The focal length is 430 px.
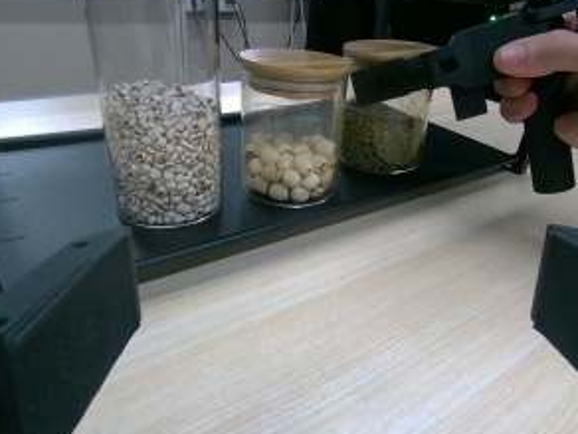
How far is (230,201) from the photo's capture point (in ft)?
0.944

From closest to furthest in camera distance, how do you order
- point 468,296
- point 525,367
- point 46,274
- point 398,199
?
point 46,274
point 525,367
point 468,296
point 398,199

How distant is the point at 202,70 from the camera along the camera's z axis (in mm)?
216

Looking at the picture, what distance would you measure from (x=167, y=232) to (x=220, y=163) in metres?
0.052

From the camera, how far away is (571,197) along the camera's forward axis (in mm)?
351

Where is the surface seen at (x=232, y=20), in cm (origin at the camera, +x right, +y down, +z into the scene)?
(-25.0, -87.4, 190.5)

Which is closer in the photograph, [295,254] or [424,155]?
[295,254]

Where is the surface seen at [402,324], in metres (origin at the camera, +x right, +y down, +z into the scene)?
(0.055, 0.052, 0.207)

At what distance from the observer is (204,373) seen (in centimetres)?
17.4

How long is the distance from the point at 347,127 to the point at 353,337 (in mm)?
184

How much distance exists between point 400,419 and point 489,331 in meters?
0.074

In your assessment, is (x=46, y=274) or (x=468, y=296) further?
(x=468, y=296)

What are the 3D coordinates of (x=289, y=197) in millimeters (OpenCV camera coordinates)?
(1, -13, 285)

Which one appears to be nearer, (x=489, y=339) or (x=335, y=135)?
(x=489, y=339)

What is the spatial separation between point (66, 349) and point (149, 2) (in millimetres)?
170

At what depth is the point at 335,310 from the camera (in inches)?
8.40

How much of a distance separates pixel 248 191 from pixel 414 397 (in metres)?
0.172

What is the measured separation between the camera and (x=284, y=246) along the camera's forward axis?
26.0 cm

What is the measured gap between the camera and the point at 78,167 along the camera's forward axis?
31.6 centimetres

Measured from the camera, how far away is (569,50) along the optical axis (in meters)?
0.236

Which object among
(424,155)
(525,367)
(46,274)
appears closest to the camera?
(46,274)

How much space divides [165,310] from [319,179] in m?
0.132

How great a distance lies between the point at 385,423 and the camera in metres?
0.160
